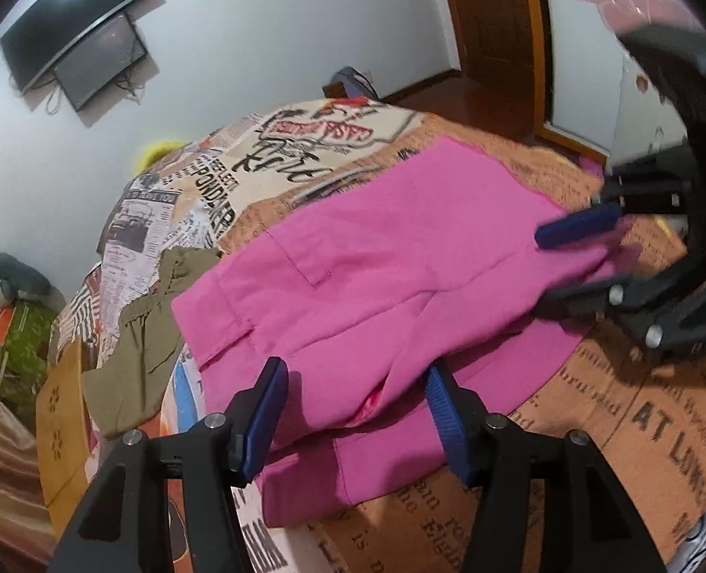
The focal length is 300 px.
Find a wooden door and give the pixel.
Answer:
(495, 26)

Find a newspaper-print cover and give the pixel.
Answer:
(621, 412)

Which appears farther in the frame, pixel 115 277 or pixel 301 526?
pixel 115 277

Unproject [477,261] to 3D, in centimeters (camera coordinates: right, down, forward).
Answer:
(8.0, -1.6, 17.9)

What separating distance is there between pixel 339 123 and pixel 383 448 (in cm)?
49.6

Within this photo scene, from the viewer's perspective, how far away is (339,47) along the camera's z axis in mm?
1274

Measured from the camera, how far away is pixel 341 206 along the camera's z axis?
0.751ft

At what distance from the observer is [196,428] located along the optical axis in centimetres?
7.0

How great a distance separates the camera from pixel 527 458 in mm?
55

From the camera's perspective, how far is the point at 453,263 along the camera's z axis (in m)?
0.184

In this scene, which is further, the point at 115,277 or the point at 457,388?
the point at 115,277

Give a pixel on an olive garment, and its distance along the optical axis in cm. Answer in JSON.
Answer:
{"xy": [147, 344], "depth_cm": 34.4}

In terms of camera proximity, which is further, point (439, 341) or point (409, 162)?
point (409, 162)

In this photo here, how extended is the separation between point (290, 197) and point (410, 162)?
13.9cm

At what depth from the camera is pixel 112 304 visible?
0.433m

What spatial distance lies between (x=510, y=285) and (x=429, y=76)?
2297 mm

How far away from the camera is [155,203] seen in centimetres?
50.1

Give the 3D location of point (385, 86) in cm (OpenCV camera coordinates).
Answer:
(20.7, -130.5, 160.9)

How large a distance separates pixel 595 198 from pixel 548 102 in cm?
135.7

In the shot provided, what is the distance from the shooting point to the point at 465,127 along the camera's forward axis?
0.379 meters
